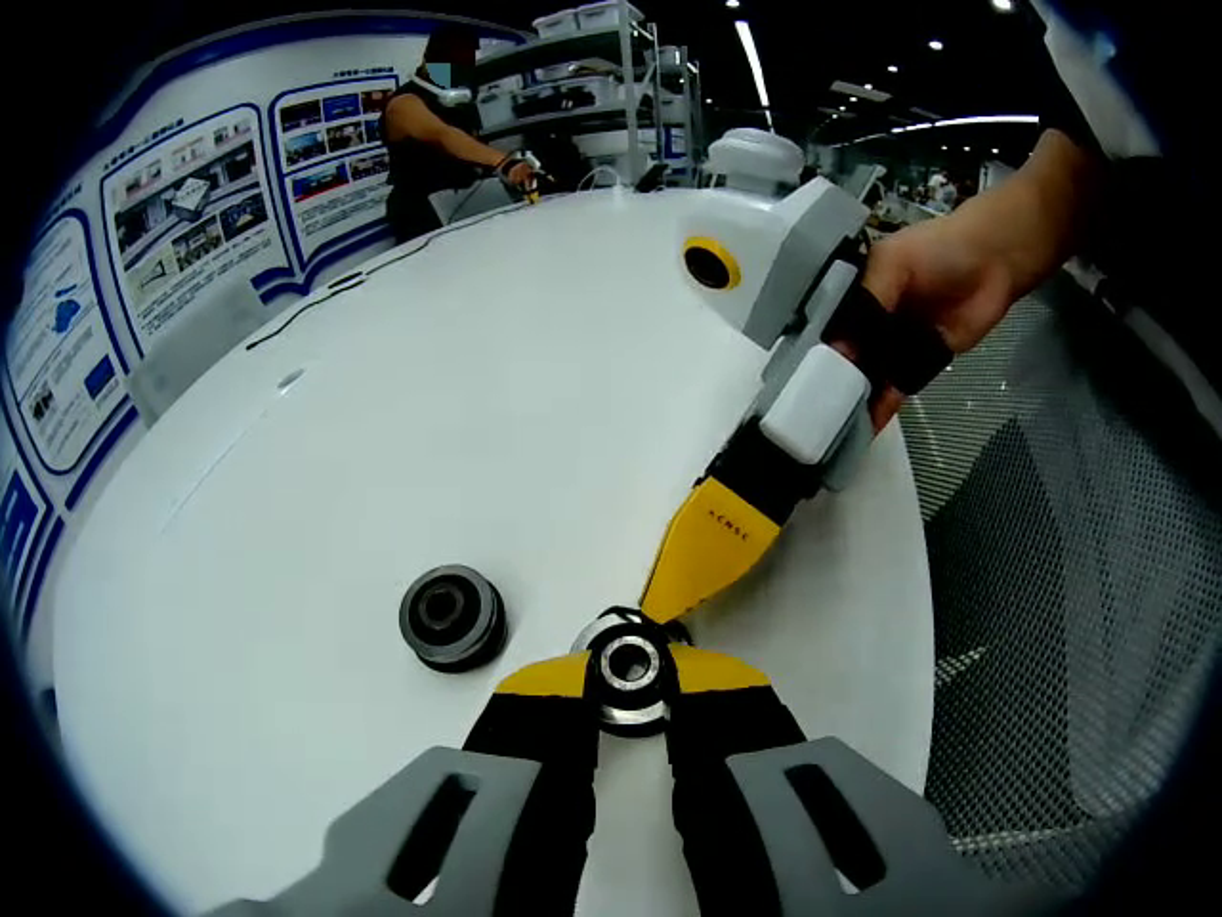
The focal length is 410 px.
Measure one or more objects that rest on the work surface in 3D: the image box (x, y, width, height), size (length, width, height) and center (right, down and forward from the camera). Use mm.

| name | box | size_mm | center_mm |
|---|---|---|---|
| black round metal part | [399, 565, 109, 107] | [41, 40, 21] | [-61, 65, 142] |

